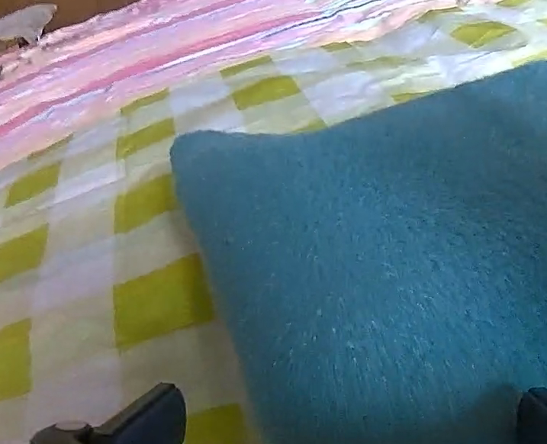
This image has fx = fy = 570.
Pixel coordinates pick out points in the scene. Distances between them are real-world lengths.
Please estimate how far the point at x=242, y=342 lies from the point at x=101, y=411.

11 centimeters

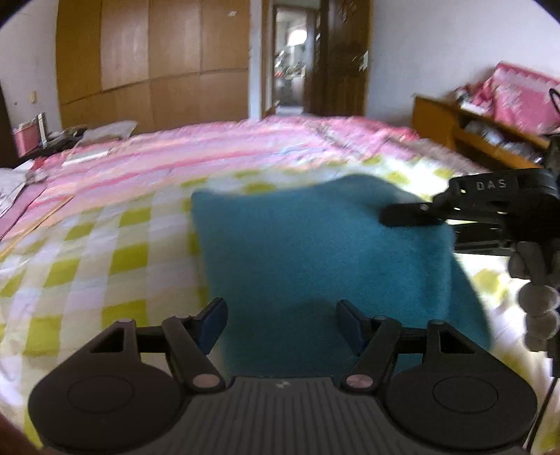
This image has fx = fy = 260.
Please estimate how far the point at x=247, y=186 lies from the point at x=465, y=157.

140 centimeters

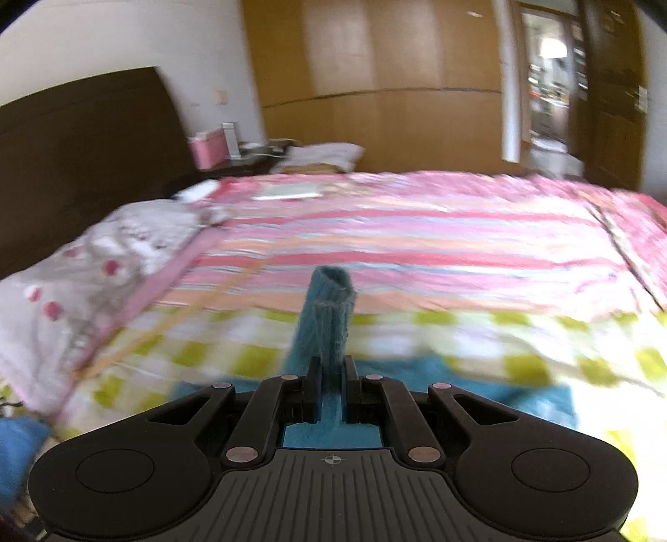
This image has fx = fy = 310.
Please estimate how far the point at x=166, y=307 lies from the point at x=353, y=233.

42 centimeters

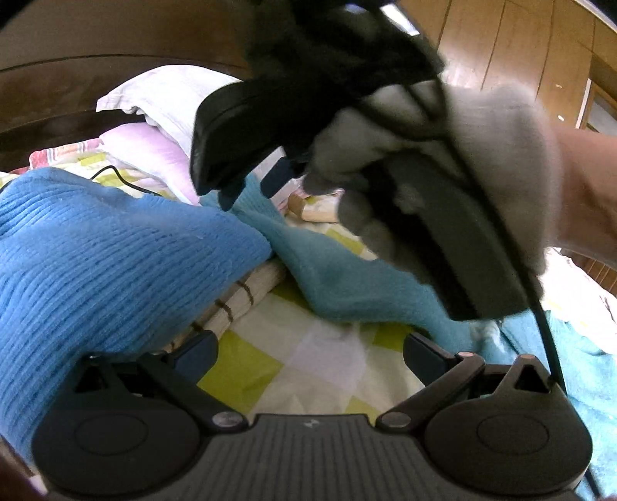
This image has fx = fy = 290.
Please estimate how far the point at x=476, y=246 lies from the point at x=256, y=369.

16 centimeters

